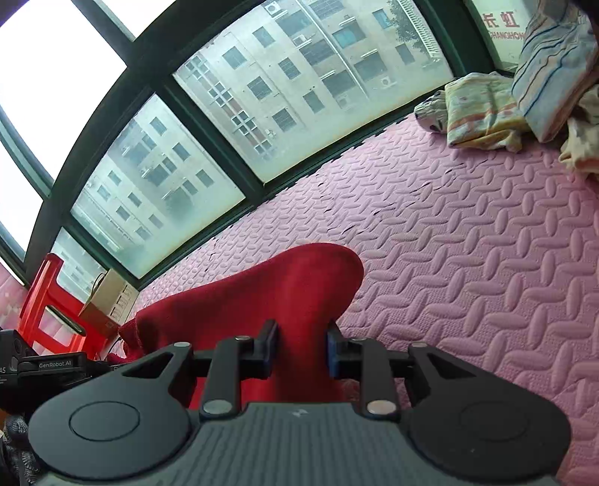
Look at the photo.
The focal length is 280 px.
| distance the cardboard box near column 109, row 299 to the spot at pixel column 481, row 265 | 97.6 centimeters. |
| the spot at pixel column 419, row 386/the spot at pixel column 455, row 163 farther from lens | The spot at pixel column 455, row 163. |
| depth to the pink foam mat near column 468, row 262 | 21.2 centimeters. |
